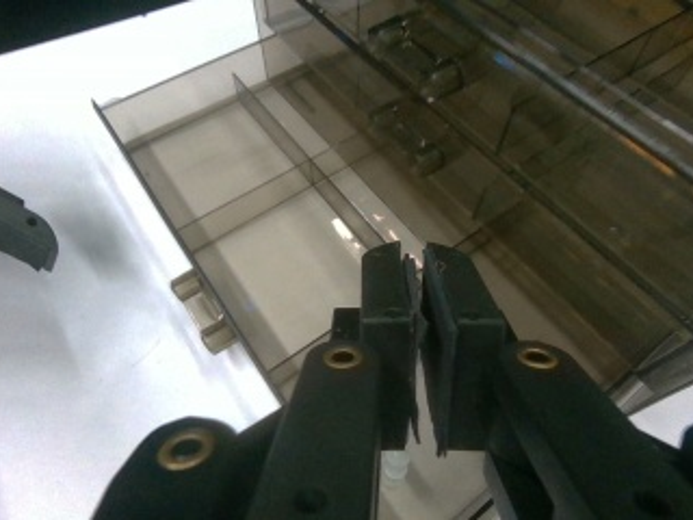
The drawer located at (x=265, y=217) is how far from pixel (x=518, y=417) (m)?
0.171
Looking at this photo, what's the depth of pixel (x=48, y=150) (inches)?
9.4
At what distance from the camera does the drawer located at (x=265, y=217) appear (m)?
0.217
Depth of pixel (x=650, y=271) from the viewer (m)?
0.116
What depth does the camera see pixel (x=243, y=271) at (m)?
0.202
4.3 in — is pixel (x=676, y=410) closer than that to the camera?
no
